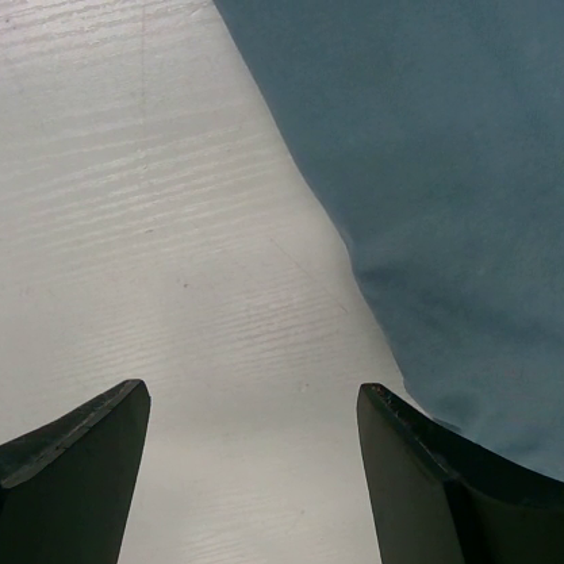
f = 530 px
Operator: how far is the cloth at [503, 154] off the gripper centerline, left or right?
A. right by 92 millimeters
B. left by 92 millimeters
Robot: A
Operator: From the tips of the fingers, how far forward along the approach axis is the cloth?
A. 35 millimeters
B. 96 millimeters
C. 158 millimeters
D. 58 millimeters
Robot: B
